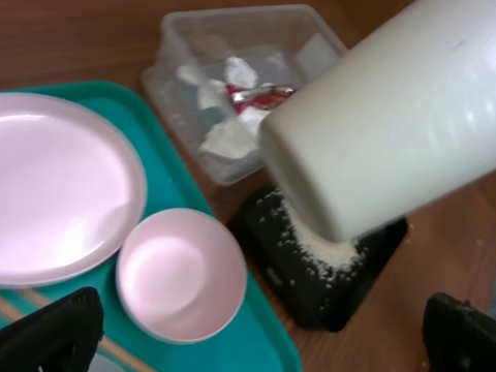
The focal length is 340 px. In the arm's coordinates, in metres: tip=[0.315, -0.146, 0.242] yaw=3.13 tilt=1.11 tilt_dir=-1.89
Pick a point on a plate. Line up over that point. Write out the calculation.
Plate: pixel (39, 184)
Going straight down, the gripper lands at: (107, 365)
Error right in the image ≈ -0.095 m
Error up in the image ≈ 0.145 m
Image right, in the arm's axes = (cos(yaw), sin(yaw)) = (cos(3.13), sin(3.13)) = (-1.000, 0.012)
Image up, in the arm's axes = (-sin(yaw), cos(yaw)) = (-0.012, -1.000)
Move = error right * image right + error up * image up = -0.095 * (-1.000, 0.012) + 0.145 * (-0.012, -1.000) = (0.093, -0.146) m
New position = tip + move = (0.315, -0.146) + (0.093, -0.146) = (0.408, -0.292) m
Length of the move = sqrt(0.093^2 + (-0.146)^2) = 0.173 m
Lined up before the move (within 0.02 m)? 0.173 >= 0.02, so no
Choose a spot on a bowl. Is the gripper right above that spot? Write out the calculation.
Bowl: pixel (182, 272)
Going straight down, the gripper lands at: (107, 365)
Error right in the image ≈ 0.047 m
Error up in the image ≈ 0.083 m
Image right, in the arm's axes = (cos(yaw), sin(yaw)) = (cos(3.13), sin(3.13)) = (-1.000, 0.012)
Image up, in the arm's axes = (-sin(yaw), cos(yaw)) = (-0.012, -1.000)
Move = error right * image right + error up * image up = 0.047 * (-1.000, 0.012) + 0.083 * (-0.012, -1.000) = (-0.048, -0.082) m
New position = tip + move = (0.315, -0.146) + (-0.048, -0.082) = (0.267, -0.228) m
Length of the move = sqrt((-0.048)^2 + (-0.082)^2) = 0.095 m
Lined up (within 0.02 m)? 0.095 >= 0.02, so no
